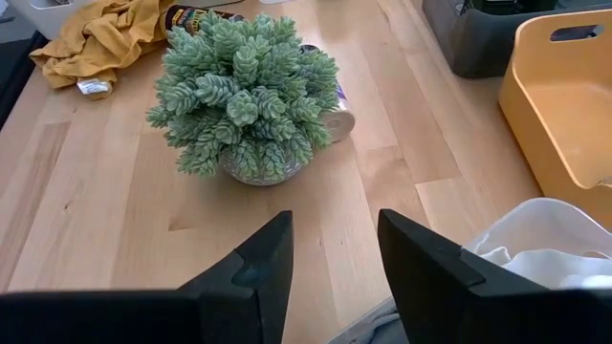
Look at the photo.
The spot at pixel <381, 167> is less than 10 centimetres from camera, true?
[A] Yes [B] No
[B]
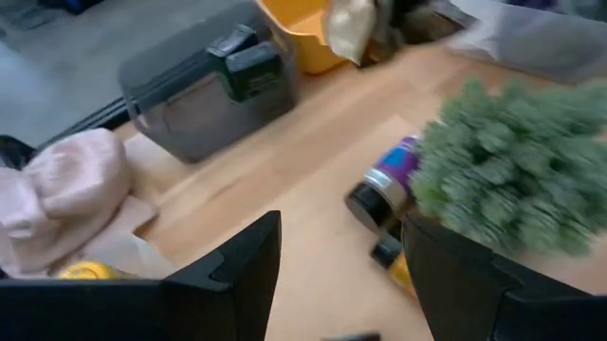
The spot at pixel <554, 160> is less than 30 centimetres from camera, true?
[A] No [B] Yes
[B]
